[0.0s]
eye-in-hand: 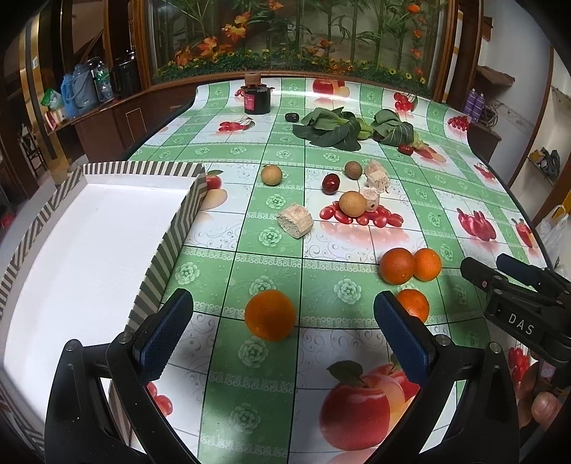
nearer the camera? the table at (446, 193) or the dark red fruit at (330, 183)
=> the dark red fruit
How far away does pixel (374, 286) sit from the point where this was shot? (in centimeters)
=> 17.2 cm
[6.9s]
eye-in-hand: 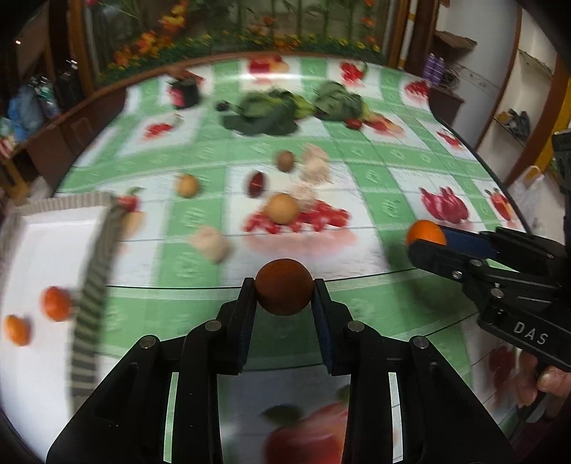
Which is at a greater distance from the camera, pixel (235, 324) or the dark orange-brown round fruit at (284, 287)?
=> the dark orange-brown round fruit at (284, 287)
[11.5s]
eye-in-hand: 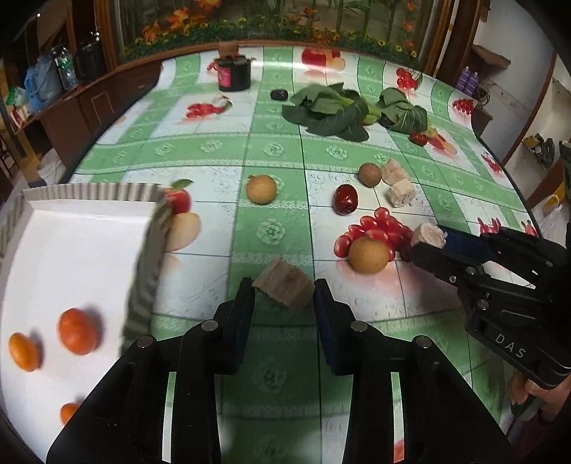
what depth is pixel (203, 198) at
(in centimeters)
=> 17.8 cm
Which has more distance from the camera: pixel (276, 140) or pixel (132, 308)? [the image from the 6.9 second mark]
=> pixel (276, 140)
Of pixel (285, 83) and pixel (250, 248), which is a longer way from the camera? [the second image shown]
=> pixel (285, 83)
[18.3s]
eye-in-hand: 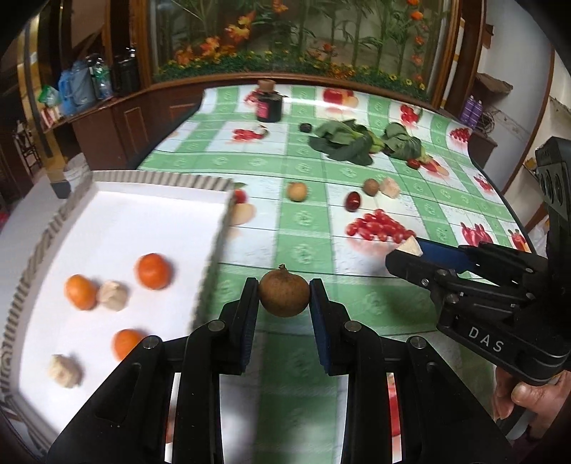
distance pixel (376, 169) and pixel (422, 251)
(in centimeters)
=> 22.3 cm
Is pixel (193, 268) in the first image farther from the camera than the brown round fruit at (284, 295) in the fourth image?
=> yes
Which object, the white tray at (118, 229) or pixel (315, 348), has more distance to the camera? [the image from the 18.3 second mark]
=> the white tray at (118, 229)
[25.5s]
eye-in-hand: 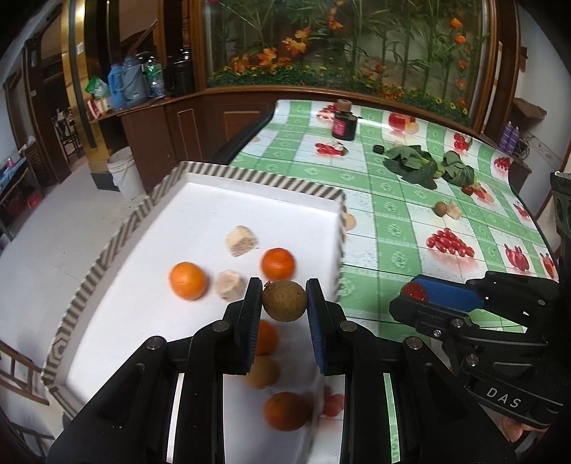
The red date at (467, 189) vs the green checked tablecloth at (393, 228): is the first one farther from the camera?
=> yes
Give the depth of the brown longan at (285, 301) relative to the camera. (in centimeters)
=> 11.0 cm
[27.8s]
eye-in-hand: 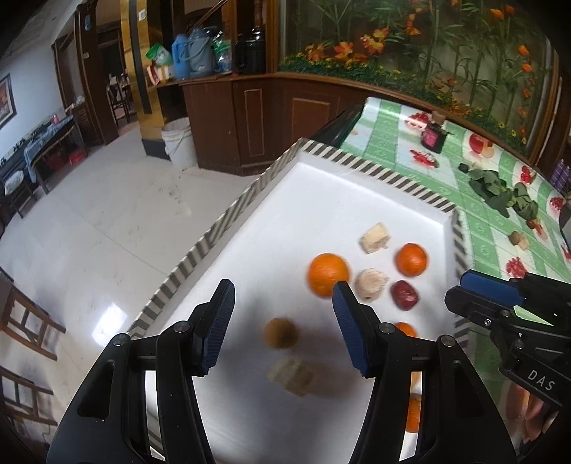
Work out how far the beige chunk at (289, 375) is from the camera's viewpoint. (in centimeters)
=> 10.9 cm
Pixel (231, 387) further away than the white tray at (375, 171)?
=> no
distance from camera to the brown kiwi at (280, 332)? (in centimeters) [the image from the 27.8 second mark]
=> 15.0 cm
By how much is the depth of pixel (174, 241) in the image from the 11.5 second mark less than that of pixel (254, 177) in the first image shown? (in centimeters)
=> 10.8 cm
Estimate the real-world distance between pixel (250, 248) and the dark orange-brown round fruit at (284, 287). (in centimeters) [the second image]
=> 7.6 cm
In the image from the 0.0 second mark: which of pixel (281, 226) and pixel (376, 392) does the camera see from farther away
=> pixel (281, 226)
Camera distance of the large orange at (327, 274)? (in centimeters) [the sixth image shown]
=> 15.5 cm
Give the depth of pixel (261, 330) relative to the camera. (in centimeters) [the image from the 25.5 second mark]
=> 15.3 cm
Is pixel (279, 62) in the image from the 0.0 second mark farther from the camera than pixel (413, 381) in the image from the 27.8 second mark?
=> yes
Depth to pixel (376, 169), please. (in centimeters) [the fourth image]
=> 33.1 cm
